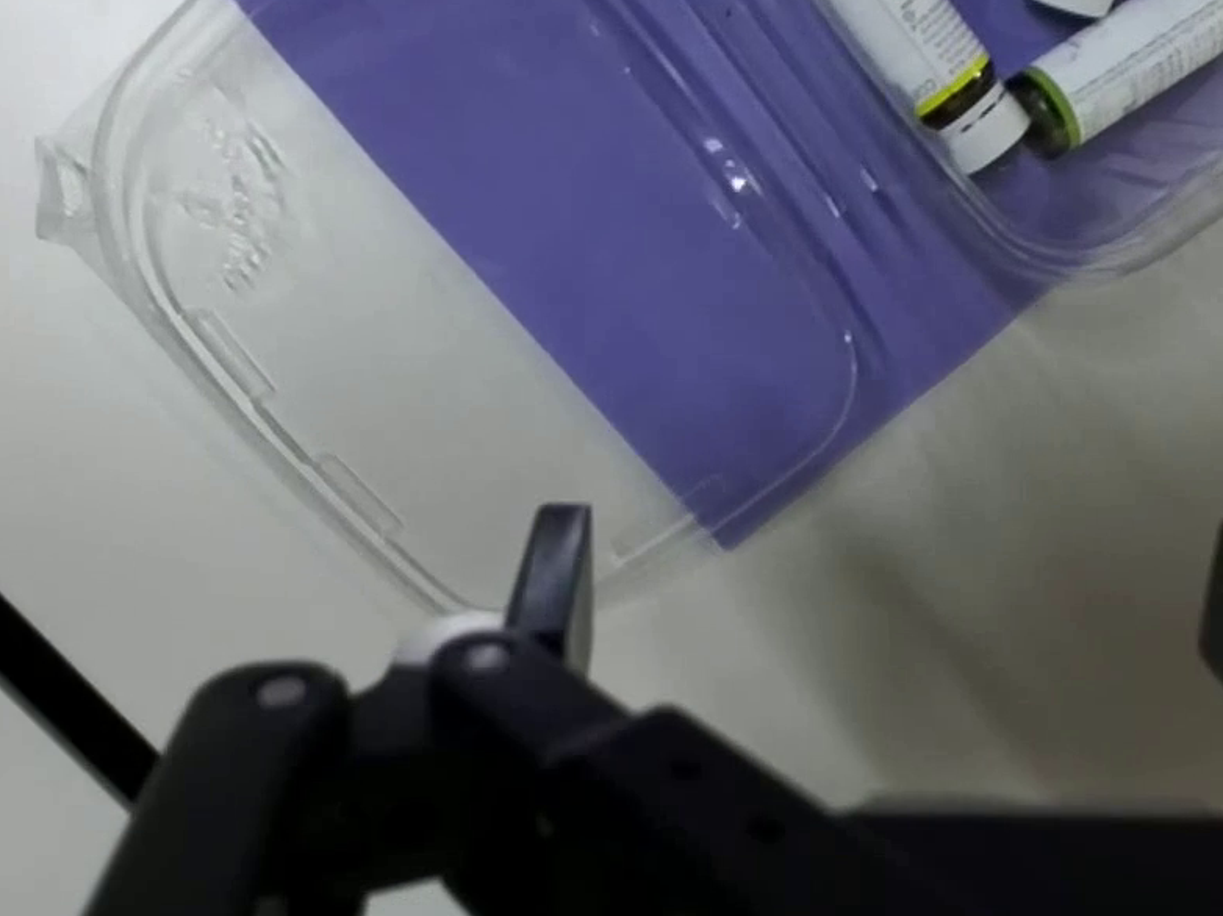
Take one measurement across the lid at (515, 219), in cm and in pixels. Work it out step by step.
True span ≈ 14.7 cm
Edge pixels: (272, 460), (675, 62)
Apparent span = sqrt((675 - 272)^2 + (460 - 62)^2) = 566 px
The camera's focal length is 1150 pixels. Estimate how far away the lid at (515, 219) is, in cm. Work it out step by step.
Depth = focal length * true span / apparent span = 1150 * 14.7 / 566 = 29.9 cm
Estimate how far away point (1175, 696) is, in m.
0.346
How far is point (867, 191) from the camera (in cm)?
30.1
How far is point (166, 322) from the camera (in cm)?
29.4
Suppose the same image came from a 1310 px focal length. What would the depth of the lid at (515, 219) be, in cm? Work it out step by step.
Depth = focal length * true span / apparent span = 1310 * 14.7 / 566 = 34.0 cm
